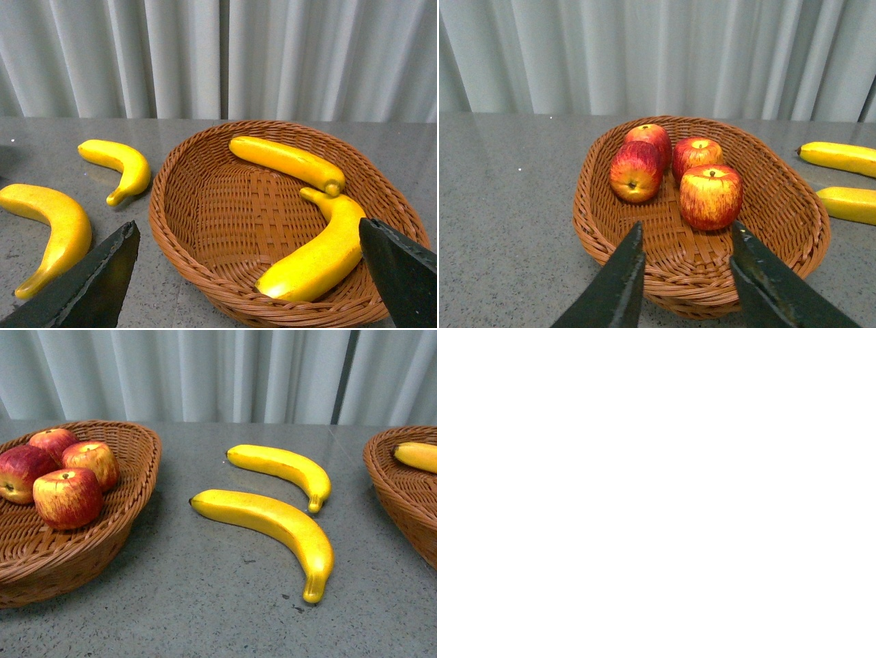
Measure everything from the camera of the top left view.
- Determine whether the spot at pixel 201,103 is located at a distance greater than 30 centimeters from the camera. Yes or no?
- yes
- Determine the distance from the spot at pixel 393,187 to the banana basket seen at 206,239. Reply in plain English.
- Close to 20.7 centimeters.
- I want to know how far the banana basket seen at 206,239 is from the camera. Reply in plain English.
- Close to 29.4 centimeters.
